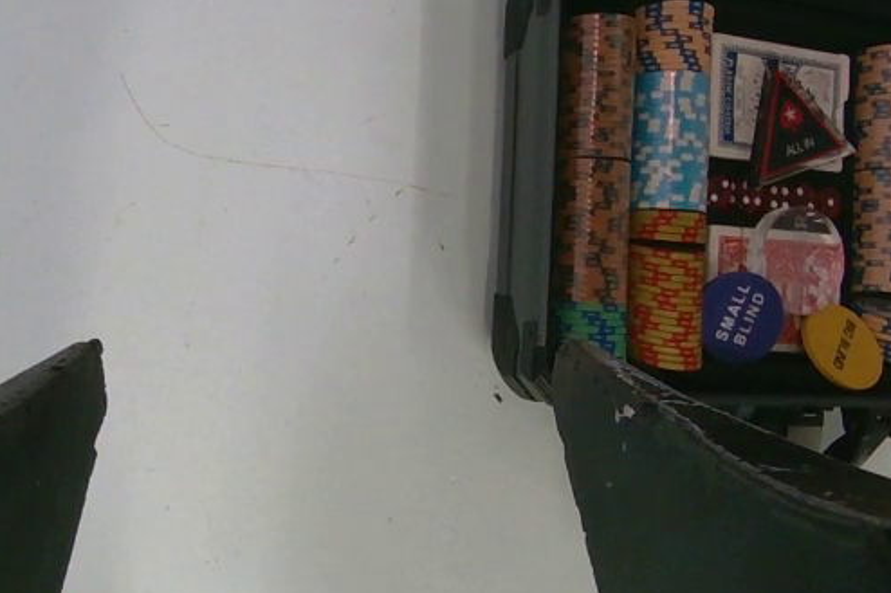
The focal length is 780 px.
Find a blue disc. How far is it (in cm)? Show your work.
Position in the image: (745, 307)
Endpoints: (744, 273), (744, 363)
Apparent size = 363 − 273 = 90 px
Actual size ≈ 4.6 cm
Distance from the camera = focal length × actual size / apparent size = 780 × 4.6 / 90 = 39.9 cm
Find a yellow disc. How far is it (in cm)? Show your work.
Position in the image: (841, 343)
Endpoints: (818, 311), (868, 386)
Apparent size = √((868 − 818)² + (386 − 311)²) = 90 px
Actual size ≈ 4.5 cm
Distance from the camera = focal length × actual size / apparent size = 780 × 4.5 / 90 = 39.0 cm
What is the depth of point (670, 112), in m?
0.37
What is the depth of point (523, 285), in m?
0.36
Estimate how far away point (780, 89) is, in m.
0.41
